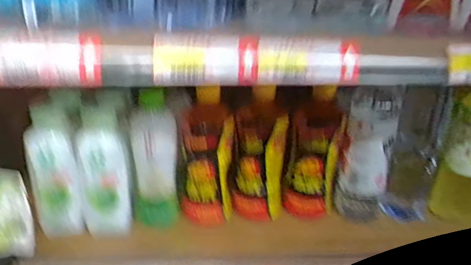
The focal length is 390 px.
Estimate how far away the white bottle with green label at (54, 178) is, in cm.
49.6
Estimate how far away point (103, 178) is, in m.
0.471
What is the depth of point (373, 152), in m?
0.494
